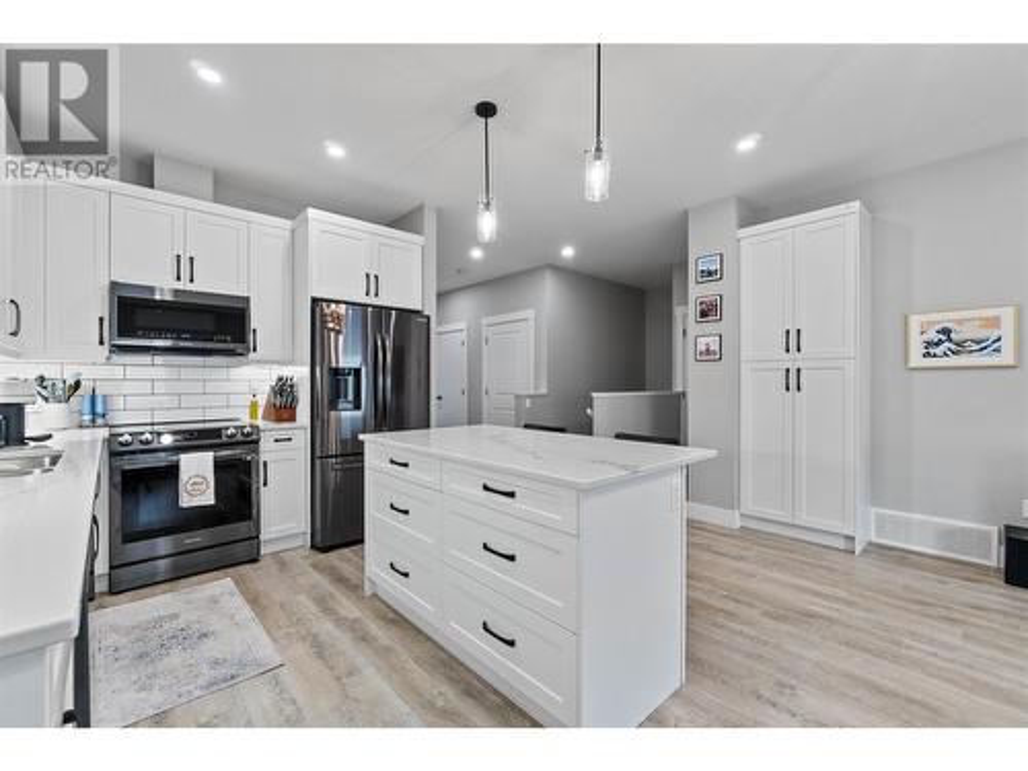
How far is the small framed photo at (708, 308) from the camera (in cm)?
400.2
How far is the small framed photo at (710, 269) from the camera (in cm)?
398.2
